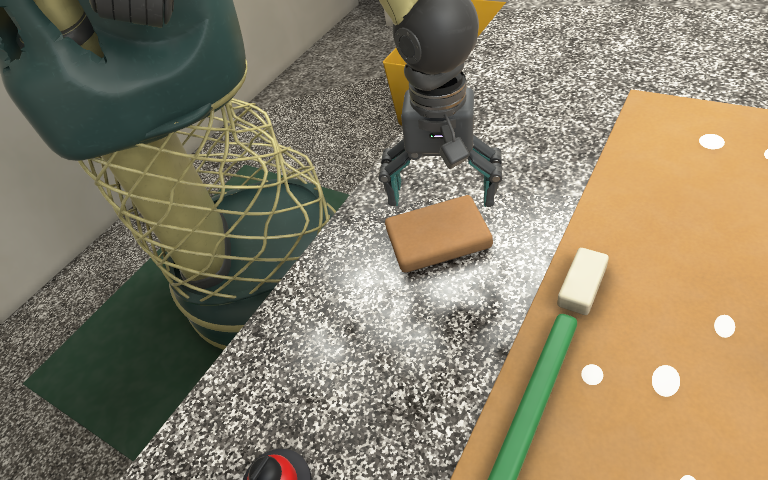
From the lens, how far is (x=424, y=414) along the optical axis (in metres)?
0.63

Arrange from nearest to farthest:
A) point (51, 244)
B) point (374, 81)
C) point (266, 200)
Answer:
point (266, 200) < point (51, 244) < point (374, 81)

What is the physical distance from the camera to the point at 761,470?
1.742 feet

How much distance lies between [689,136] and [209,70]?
898 millimetres

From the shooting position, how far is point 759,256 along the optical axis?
694mm

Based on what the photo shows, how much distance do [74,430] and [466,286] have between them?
1362 millimetres

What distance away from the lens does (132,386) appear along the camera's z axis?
1.60 metres

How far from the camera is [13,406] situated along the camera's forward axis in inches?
64.16

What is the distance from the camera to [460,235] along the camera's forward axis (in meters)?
0.77

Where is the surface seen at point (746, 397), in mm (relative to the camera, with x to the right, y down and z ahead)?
(389, 169, 580)

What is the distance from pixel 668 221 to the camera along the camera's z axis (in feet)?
2.48

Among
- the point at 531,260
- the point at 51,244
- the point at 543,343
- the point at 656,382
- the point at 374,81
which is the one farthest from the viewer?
the point at 374,81

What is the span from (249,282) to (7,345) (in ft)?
3.11

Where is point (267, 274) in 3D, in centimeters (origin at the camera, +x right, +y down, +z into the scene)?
(-32.9, 9.8, 152.6)

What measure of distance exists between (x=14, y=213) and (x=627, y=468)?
6.456 feet

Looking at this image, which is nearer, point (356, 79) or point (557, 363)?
point (557, 363)

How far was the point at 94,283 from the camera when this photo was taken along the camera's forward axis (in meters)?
1.93

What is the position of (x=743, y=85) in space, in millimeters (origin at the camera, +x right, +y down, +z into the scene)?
(625, -269, 939)

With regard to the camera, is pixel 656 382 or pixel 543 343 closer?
pixel 656 382

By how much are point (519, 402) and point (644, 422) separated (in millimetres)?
131

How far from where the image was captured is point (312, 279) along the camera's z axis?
800 millimetres

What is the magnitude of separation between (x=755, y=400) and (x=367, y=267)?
493 millimetres

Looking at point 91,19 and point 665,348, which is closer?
point 665,348
